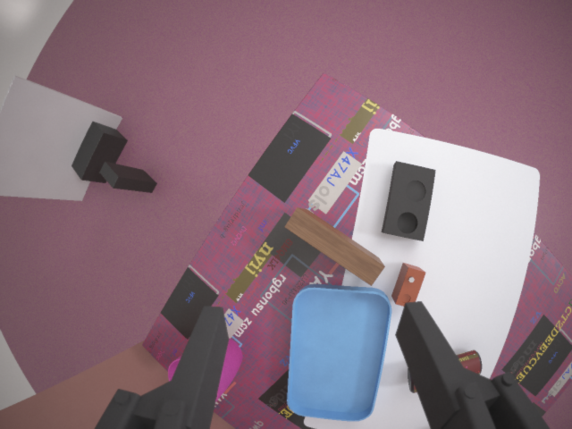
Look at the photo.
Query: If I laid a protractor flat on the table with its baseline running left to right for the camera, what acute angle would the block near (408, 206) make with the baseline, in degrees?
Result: ~78°
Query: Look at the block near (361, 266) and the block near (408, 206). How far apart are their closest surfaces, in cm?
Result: ~3.7 cm
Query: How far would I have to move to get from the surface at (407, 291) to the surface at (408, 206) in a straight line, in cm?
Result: ~13.2 cm
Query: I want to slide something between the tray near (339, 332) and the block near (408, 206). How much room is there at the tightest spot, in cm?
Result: ~9.5 cm
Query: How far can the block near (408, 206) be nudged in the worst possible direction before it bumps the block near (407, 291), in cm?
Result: ~4.2 cm
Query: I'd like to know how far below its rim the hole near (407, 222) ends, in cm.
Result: ~1.4 cm
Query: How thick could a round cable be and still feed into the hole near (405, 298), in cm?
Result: ~1.5 cm
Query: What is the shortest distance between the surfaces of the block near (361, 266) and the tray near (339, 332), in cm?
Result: ~2.4 cm
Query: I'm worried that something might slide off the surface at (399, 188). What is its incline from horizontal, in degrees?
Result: ~0°
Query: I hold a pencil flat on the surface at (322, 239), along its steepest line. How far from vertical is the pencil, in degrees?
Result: ~90°
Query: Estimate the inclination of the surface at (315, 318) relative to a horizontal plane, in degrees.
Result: ~0°
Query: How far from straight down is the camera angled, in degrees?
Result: ~14°
